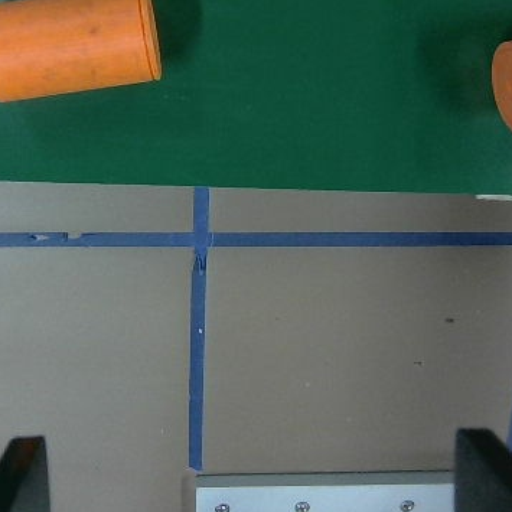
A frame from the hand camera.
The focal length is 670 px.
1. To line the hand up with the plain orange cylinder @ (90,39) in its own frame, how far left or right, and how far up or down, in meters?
0.060 meters left and 0.116 meters up
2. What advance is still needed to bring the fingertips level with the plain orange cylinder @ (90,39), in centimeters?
15.2 centimeters
